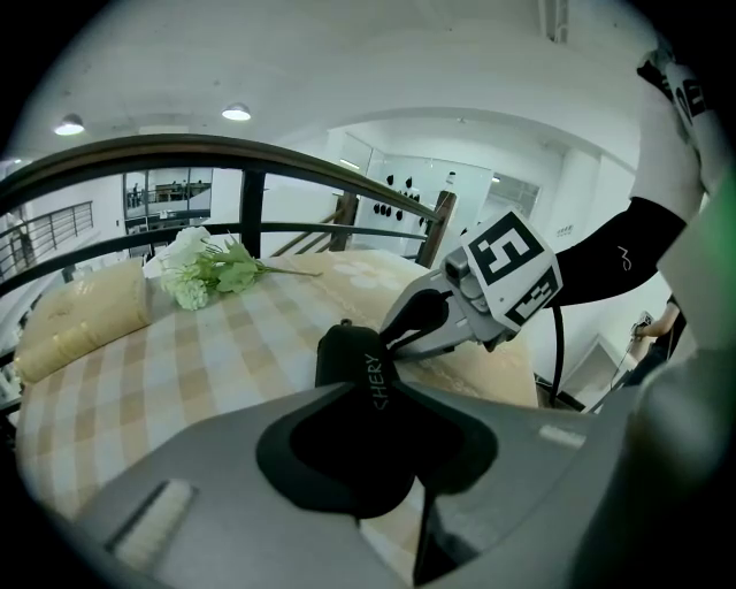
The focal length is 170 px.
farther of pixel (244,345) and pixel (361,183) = pixel (361,183)
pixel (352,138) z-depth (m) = 2.82
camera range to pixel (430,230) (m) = 1.47
